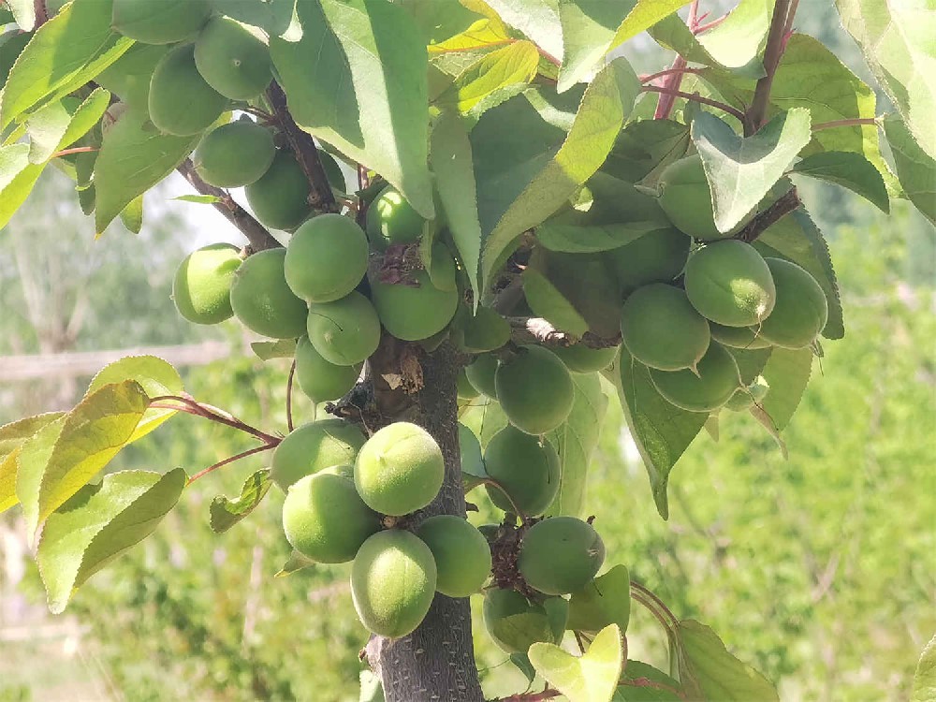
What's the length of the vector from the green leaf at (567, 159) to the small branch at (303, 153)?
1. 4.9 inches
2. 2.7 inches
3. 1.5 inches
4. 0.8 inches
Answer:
1
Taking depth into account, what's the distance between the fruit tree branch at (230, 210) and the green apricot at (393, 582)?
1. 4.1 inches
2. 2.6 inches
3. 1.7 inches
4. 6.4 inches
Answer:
4
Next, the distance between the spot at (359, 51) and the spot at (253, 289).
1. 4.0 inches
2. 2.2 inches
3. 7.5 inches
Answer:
1
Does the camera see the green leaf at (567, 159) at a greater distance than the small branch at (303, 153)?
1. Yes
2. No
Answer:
2
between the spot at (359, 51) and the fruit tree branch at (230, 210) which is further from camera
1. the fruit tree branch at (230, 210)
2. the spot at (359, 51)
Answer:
1
